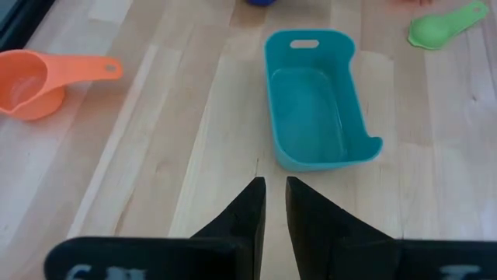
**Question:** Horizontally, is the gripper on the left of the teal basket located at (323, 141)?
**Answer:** Yes.

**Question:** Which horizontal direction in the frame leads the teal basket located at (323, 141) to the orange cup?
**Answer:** Left.

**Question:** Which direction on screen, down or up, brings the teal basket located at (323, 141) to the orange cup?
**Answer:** Up.

